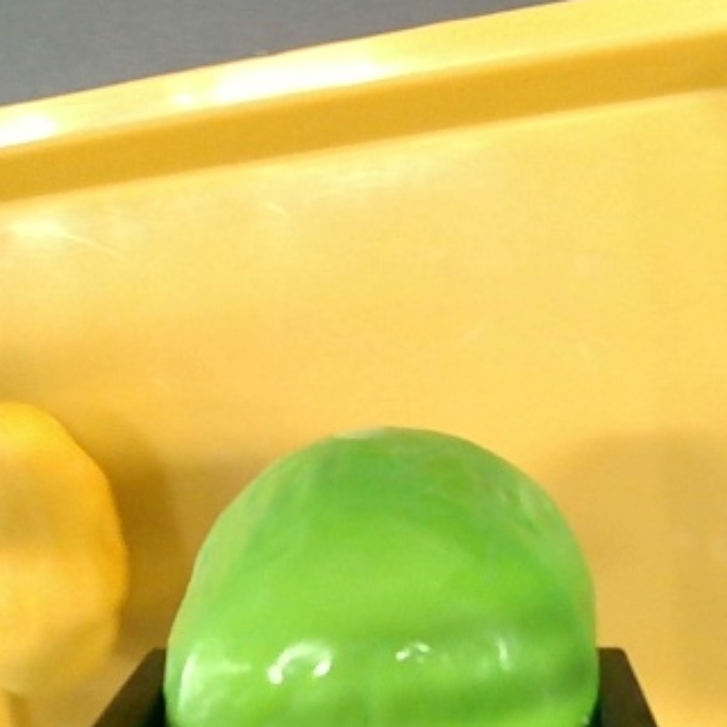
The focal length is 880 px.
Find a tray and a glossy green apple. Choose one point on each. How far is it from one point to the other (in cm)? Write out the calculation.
Tray: at (585, 237), depth ≈ 26.1 cm
Glossy green apple: at (382, 684), depth ≈ 12.1 cm
Offset across the image ≈ 10.1 cm
Depth offset = 26.1 - 12.1 = 14.0 cm
Straight-line distance = √(offset across the image² + depth offset²) = √(10.1² + 14.0²) = 17.3 cm
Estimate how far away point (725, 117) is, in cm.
24.7
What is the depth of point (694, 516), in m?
0.269
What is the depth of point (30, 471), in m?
0.253
